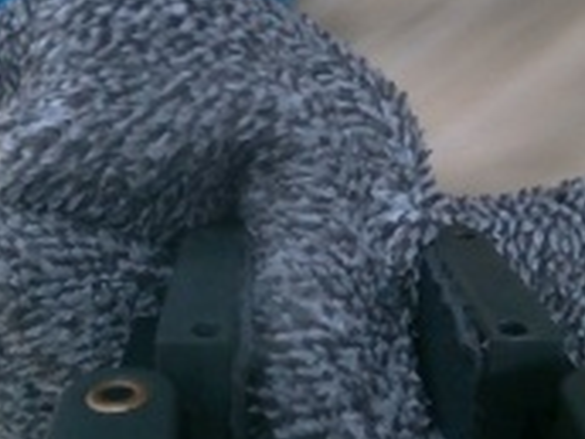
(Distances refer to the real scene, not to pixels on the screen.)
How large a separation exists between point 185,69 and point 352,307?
35 mm

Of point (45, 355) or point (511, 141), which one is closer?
point (45, 355)

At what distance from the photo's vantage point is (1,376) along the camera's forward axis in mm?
86

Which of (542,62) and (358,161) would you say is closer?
(358,161)

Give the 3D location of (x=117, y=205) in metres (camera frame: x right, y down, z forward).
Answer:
(-0.021, -0.002, 0.089)

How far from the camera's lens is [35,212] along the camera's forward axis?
0.09 metres

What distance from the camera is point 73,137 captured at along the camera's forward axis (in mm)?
86

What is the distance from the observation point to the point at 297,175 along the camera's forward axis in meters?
0.09

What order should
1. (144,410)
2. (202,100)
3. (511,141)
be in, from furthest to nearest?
1. (511,141)
2. (202,100)
3. (144,410)

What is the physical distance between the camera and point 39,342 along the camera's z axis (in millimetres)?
84

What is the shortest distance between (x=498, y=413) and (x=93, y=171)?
52 millimetres

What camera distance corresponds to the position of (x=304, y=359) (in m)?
0.08

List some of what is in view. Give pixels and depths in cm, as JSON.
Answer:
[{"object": "grey terry cloth", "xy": [219, 165], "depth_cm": 9.1}]

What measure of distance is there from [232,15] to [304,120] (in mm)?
17

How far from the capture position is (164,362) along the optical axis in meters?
0.07

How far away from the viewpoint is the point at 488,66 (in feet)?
0.48

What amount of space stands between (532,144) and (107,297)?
8.8 cm

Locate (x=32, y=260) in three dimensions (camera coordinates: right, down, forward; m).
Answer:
(-0.031, 0.005, 0.085)
